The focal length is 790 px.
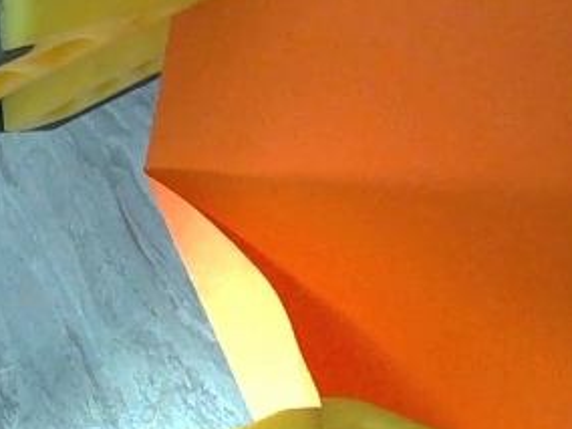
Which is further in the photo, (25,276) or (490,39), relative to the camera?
(25,276)

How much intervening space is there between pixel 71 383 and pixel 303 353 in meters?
0.146

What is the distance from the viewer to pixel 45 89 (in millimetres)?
168

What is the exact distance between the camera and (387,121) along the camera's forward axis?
13.9 cm

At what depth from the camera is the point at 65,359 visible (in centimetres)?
27.5

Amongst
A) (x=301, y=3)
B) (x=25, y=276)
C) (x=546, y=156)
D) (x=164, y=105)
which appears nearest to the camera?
(x=546, y=156)

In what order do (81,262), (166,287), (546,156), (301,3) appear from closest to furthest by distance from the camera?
(546,156) < (301,3) < (166,287) < (81,262)

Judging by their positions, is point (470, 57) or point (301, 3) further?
point (301, 3)

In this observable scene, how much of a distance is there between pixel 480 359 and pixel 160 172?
8.0cm

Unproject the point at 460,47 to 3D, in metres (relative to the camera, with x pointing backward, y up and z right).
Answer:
(-0.129, 0.028, 0.029)

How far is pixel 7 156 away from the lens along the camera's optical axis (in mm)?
298

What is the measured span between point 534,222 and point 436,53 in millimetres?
33

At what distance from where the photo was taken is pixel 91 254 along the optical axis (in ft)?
0.827

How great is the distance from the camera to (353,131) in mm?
143

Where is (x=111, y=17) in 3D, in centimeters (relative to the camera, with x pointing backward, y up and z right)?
(-12.5, 3.2, -2.8)

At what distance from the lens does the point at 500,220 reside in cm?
12.7

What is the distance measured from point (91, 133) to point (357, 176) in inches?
4.97

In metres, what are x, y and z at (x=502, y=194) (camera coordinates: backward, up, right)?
(-0.126, 0.003, 0.035)

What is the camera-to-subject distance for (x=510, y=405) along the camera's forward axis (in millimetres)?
128

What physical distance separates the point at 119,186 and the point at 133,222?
0.041 feet

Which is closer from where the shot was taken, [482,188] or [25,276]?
[482,188]

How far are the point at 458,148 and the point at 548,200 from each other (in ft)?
0.058

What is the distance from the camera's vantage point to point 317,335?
0.491 ft
